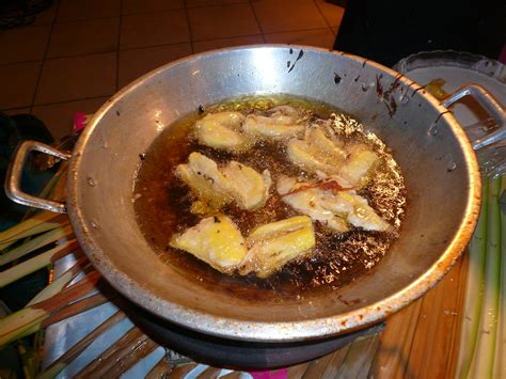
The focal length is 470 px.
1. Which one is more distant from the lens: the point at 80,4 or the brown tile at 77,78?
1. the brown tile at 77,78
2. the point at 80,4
2. the point at 80,4
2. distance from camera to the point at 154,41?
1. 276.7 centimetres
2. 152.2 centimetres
2. 152.2 centimetres
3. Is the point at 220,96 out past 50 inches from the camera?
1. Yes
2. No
2. No
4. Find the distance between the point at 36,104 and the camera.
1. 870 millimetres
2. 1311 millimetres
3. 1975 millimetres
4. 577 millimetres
2. 1311 millimetres
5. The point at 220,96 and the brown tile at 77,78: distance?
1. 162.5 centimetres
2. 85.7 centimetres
2. 85.7 centimetres
